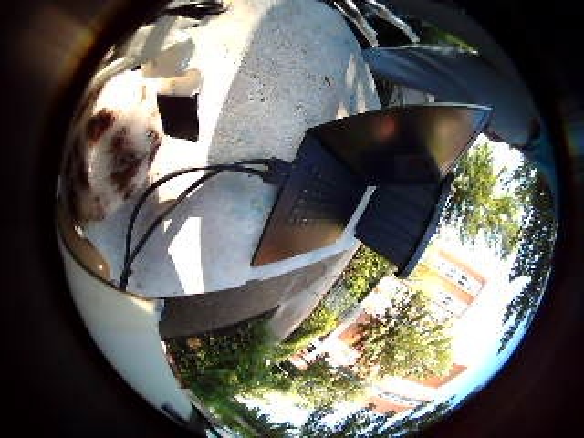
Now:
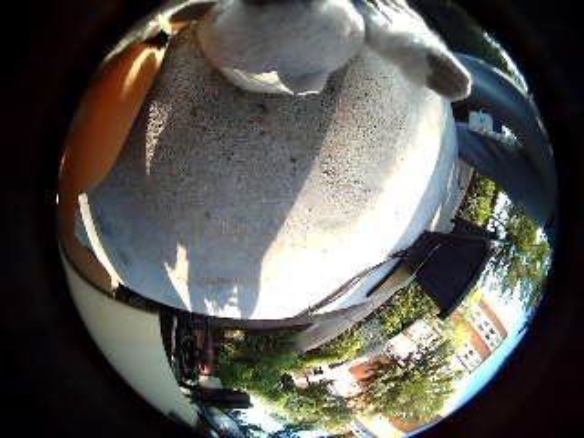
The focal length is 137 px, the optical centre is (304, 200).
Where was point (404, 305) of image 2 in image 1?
[365, 267]
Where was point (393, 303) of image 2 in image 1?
[353, 267]
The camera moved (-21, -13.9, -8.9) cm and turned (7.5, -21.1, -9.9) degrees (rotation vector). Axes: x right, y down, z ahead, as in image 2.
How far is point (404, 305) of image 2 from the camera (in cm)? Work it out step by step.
Match in image 1: (365, 267)
Lens distortion: too large to triangulate
Estimated depth ~ 263.6 cm
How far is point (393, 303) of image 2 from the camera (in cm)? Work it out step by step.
Match in image 1: (353, 267)
Lens distortion: too large to triangulate
Estimated depth ~ 286.4 cm
